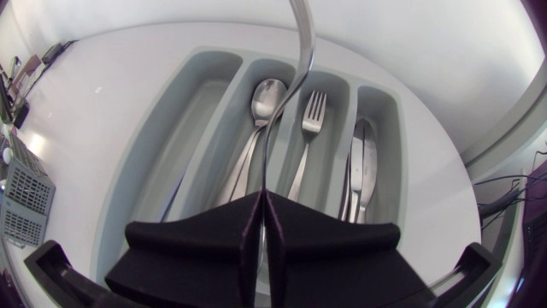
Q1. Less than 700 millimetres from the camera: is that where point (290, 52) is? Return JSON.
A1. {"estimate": true}

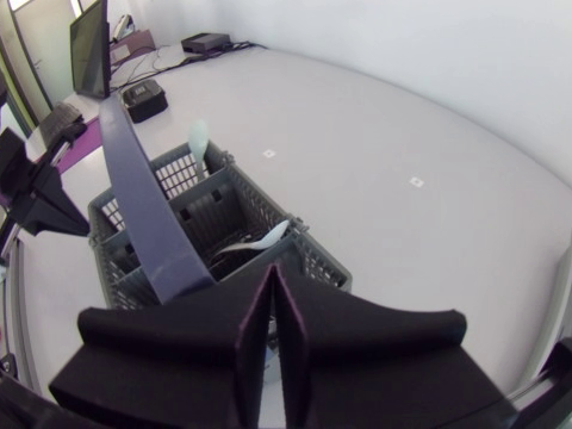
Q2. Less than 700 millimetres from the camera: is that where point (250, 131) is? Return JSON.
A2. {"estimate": true}

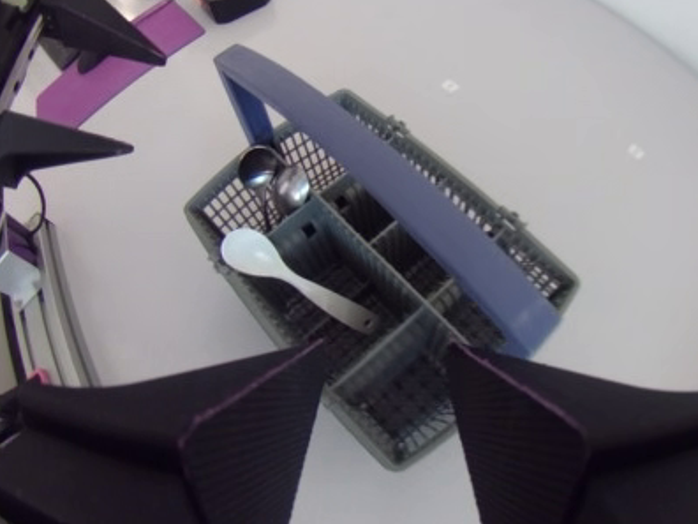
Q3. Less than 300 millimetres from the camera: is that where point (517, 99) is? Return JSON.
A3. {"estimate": false}

